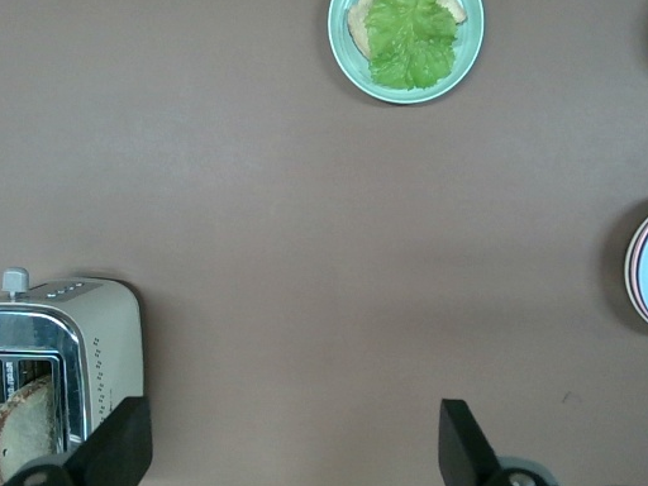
Please tell me the depth of the surface at [624, 58] as seen from the camera.
Answer: Somewhere near 25.8in.
Please tell me the depth of the surface at [501, 410] as seen from the camera.
Answer: Somewhere near 27.7in.
Please tell me the depth of the surface at [549, 313] as seen from the camera.
Answer: Somewhere near 27.1in.
Please tell me the depth of the surface at [465, 481] as seen from the camera.
Answer: Somewhere near 4.7in.
Please tell me the depth of the surface at [31, 428] as seen from the camera.
Answer: Somewhere near 20.0in.
